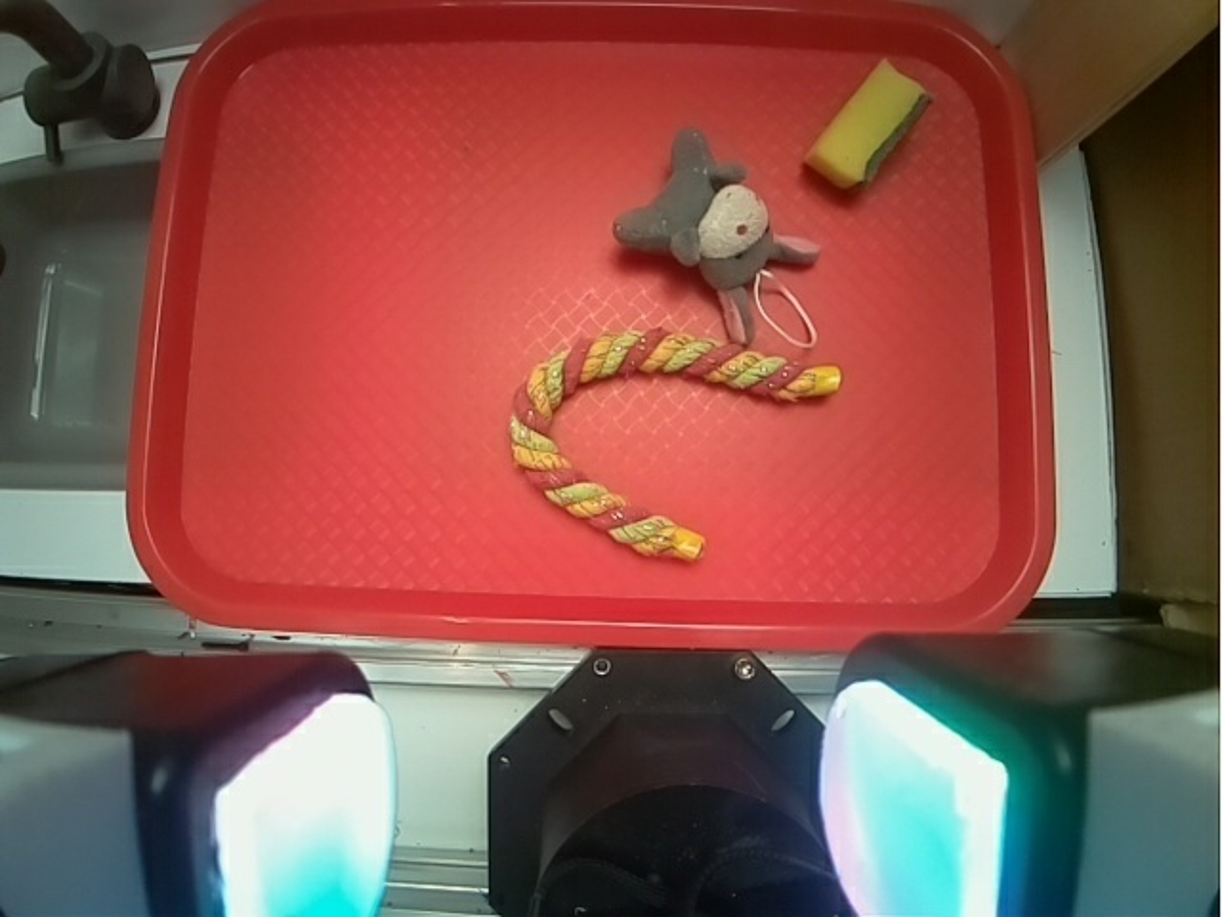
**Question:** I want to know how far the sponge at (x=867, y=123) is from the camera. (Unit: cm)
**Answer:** Close to 29.1 cm.

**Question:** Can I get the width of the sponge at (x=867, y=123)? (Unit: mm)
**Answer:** I'd say 32 mm.

